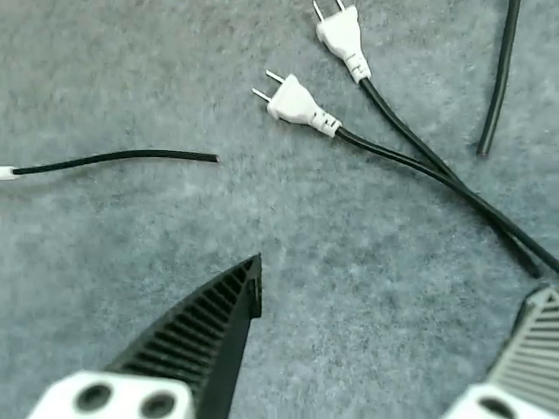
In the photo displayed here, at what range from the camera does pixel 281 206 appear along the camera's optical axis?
209 millimetres

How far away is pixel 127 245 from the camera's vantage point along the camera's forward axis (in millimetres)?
224

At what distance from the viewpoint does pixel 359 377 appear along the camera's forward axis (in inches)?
7.18

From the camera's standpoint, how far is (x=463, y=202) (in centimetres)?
19.0

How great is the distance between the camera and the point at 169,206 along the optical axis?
22.3cm

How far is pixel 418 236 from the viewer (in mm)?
190

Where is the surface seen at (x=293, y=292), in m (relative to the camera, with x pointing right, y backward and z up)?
(0.007, -0.197, -0.042)

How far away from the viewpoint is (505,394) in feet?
0.230

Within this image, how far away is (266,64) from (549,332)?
195 millimetres

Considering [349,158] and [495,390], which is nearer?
[495,390]

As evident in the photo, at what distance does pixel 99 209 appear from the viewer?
233mm

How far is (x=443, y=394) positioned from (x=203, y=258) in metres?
0.131

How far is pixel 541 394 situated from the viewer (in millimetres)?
73

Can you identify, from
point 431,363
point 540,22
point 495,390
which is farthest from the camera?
point 540,22

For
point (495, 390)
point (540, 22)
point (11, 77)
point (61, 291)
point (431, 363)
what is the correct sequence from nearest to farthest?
point (495, 390) < point (431, 363) < point (540, 22) < point (61, 291) < point (11, 77)

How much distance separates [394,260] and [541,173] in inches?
3.12

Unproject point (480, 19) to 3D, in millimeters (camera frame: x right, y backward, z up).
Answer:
(107, -210, 101)

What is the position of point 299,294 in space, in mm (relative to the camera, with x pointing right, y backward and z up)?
(10, -196, -42)

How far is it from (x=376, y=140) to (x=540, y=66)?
87 millimetres

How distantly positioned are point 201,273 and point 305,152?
0.281ft

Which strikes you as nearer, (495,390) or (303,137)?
(495,390)

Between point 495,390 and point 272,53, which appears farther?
point 272,53

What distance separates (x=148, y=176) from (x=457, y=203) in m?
0.168
